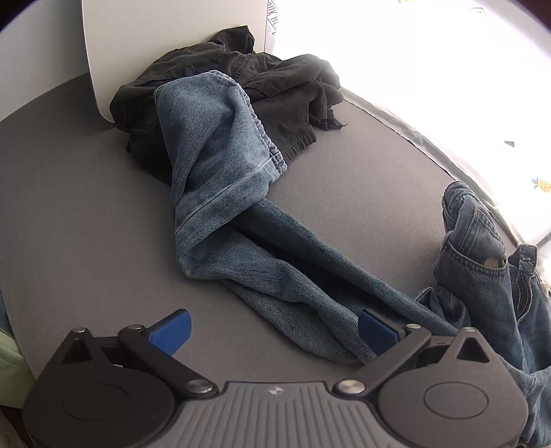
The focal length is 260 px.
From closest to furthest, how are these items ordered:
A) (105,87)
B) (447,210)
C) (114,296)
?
(114,296) → (447,210) → (105,87)

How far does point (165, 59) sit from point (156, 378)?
18.31 inches

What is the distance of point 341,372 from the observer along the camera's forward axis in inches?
8.76

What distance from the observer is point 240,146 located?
0.735ft

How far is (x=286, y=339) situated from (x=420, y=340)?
0.167m

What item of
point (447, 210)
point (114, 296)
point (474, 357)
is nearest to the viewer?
point (474, 357)

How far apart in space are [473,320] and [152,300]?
350 millimetres

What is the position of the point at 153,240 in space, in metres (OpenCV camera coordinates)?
(-0.134, -0.012, 0.264)

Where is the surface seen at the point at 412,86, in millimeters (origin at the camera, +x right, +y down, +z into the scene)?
(310, -370, 431)

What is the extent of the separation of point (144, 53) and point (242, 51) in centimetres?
20.4

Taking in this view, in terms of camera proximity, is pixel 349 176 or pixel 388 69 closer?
pixel 349 176

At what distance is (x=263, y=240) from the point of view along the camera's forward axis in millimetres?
261

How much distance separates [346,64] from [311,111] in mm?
271

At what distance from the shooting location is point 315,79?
1.169 feet

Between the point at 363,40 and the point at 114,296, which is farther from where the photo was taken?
the point at 363,40

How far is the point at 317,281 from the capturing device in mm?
253

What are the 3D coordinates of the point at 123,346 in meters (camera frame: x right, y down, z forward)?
(-0.057, 0.036, 0.081)

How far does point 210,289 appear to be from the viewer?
24.7 centimetres

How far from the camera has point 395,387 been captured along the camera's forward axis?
5.7 centimetres

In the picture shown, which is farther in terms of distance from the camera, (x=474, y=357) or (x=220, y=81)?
(x=220, y=81)

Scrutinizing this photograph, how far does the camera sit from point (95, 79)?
0.892 ft

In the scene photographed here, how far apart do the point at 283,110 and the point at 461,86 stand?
399 mm

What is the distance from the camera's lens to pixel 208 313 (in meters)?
0.234
